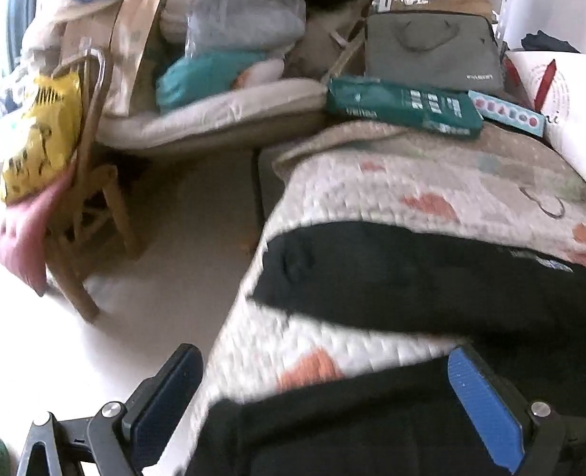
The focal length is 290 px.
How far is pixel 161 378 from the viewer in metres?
0.082

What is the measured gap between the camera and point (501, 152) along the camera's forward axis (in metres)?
0.505

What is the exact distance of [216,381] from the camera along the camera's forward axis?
0.265 metres

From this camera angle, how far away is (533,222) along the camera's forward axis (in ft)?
1.247

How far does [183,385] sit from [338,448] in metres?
0.157

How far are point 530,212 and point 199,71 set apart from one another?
69.7cm

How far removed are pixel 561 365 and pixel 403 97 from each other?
0.552 metres

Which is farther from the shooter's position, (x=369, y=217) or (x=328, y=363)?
(x=369, y=217)

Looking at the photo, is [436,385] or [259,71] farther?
[259,71]

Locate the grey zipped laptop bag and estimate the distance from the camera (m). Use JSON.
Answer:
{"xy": [432, 52], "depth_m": 0.614}

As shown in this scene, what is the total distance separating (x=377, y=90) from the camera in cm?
54.9

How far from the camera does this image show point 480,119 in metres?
0.480

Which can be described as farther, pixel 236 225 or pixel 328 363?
pixel 236 225

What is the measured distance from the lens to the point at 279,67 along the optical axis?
0.666 meters

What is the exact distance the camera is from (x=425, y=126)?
51.3cm

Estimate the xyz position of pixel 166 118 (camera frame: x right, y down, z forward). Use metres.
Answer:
(-0.274, -0.255, 0.544)

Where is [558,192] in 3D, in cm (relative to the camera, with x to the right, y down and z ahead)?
(60.9, -12.5, 46.3)

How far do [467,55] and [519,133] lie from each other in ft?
0.845
